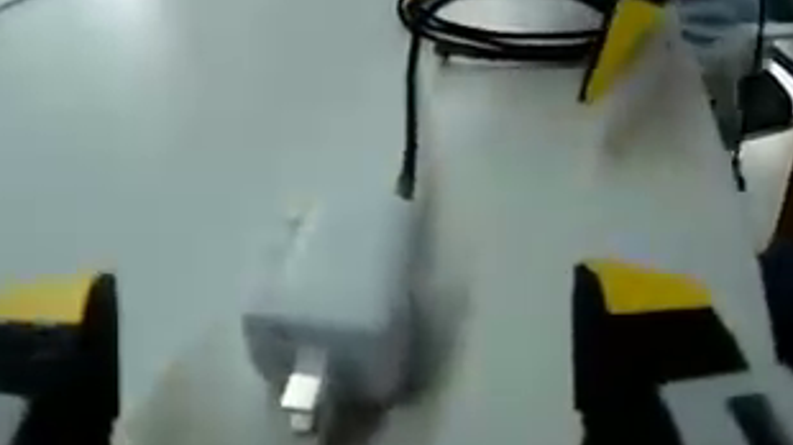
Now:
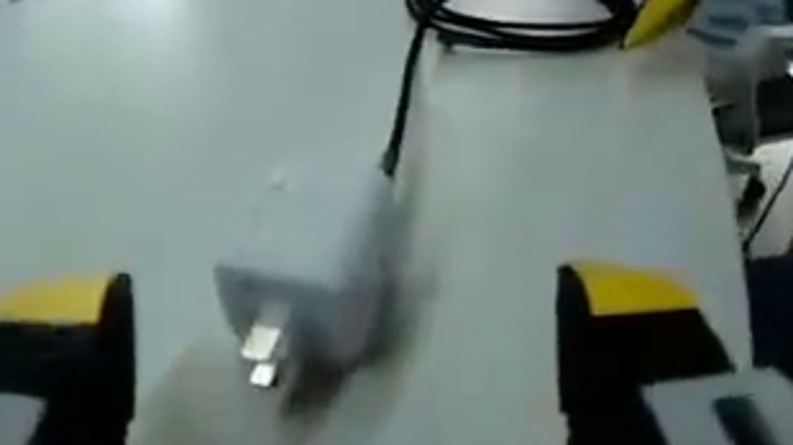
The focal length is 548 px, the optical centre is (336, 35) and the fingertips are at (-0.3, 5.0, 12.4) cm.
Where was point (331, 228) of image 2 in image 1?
[361, 267]
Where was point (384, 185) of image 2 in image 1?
[405, 212]
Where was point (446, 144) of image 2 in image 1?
[454, 159]
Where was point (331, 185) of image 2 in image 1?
[354, 220]
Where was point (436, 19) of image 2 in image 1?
[429, 28]
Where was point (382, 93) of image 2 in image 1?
[384, 107]
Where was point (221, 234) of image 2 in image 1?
[228, 256]
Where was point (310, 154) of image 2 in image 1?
[318, 175]
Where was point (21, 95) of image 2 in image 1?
[1, 114]
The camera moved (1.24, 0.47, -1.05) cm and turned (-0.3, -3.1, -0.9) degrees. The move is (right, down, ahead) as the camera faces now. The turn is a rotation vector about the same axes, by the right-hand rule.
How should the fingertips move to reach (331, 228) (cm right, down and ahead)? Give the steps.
In image 1: (361, 267)
Lens distortion: small
Without the rotation = (361, 267) rotated by (0.3, 3.1, 0.9) degrees = (387, 265)
Shift in x = 387 - 331 = 56 px
Pixels from centre = 387 - 336 = 51 px
Depth = (focal length * move right - pixels from centre * move ahead) / shift = (548 * 1.24 - 51 * (-1.05)) / 56 = (679.52 - (-53.55)) / 56 = 733.07 / 56 = 13.1 cm
Right of the camera: about -0.1 cm
Down from the camera: about 4.8 cm
Offset = (right, down, depth) - fingertips = (-0.1, 4.8, 13.1) - (-0.3, 5.0, 12.4) = (0.2, -0.2, 0.7) cm
Would the fingertips close on that exact spot? maybe
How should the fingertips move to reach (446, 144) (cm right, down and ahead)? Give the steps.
In image 1: (454, 159)
Lens distortion: small
Without the rotation = (454, 159) rotated by (0.3, 3.1, 0.9) degrees = (483, 160)
Shift in x = 483 - 446 = 37 px
Pixels from centre = 483 - 336 = 147 px
Depth = (focal length * move right - pixels from centre * move ahead) / shift = (548 * 1.24 - 147 * (-1.05)) / 37 = (679.52 - (-154.35)) / 37 = 833.87 / 37 = 22.5 cm
Right of the camera: about 4.6 cm
Down from the camera: about 4.6 cm
Offset = (right, down, depth) - fingertips = (4.6, 4.6, 22.5) - (-0.3, 5.0, 12.4) = (4.9, -0.4, 10.1) cm
Would the fingertips close on that exact spot? no
